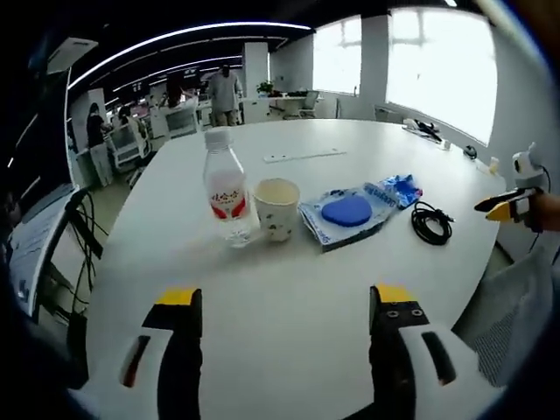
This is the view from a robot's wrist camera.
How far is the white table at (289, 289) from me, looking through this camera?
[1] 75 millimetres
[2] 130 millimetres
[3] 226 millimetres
[3]
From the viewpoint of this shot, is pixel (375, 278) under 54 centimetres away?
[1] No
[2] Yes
[2]
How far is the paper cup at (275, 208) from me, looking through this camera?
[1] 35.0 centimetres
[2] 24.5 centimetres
[2]
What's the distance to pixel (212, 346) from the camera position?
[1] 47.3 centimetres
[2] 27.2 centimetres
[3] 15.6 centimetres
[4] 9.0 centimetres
[3]
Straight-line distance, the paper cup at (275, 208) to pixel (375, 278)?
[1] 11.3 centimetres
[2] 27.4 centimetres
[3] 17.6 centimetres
[3]
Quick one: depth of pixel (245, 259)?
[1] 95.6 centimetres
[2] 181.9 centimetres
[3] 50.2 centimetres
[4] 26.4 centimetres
[4]
